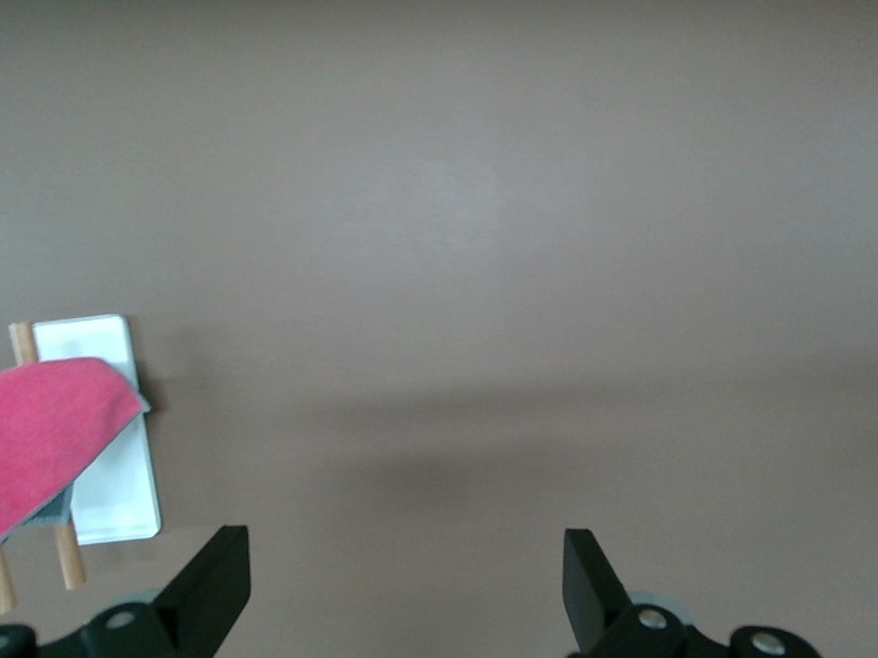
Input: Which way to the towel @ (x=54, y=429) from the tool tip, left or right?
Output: Left.
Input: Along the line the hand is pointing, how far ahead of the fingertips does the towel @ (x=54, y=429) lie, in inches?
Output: 11.4 in.
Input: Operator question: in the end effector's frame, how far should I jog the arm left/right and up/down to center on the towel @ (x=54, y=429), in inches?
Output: 12.9 in left / 1.8 in down.
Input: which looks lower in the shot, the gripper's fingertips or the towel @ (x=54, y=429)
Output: The gripper's fingertips.
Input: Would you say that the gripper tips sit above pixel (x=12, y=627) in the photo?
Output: Yes.
